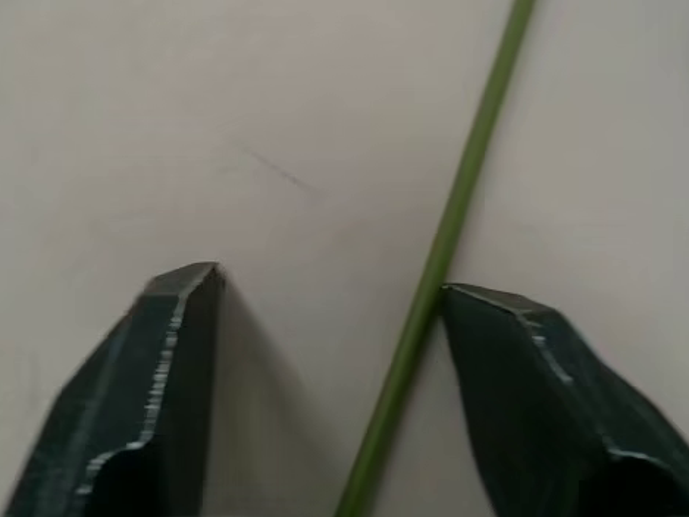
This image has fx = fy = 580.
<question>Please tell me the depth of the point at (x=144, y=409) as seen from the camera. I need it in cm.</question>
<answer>5.9 centimeters</answer>
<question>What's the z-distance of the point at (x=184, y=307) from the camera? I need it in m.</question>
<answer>0.074 meters</answer>
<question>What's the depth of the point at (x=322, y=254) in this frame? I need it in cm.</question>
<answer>10.7 centimeters</answer>
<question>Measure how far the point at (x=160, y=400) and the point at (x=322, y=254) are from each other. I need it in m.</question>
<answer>0.052 meters</answer>
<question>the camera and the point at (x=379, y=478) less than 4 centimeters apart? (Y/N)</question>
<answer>N</answer>
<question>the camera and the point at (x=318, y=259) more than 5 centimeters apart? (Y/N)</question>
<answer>Y</answer>
